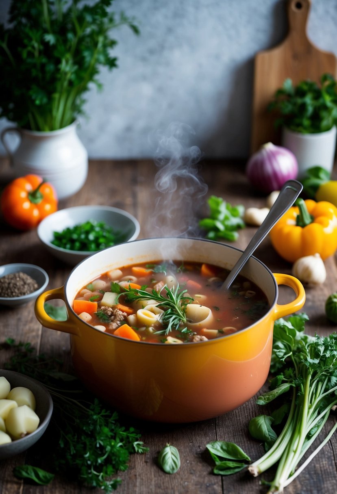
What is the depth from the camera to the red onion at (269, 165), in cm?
139.6
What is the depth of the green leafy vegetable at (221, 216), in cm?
130.6
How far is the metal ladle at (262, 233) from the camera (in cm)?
97.0
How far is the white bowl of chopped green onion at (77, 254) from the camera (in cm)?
126.2
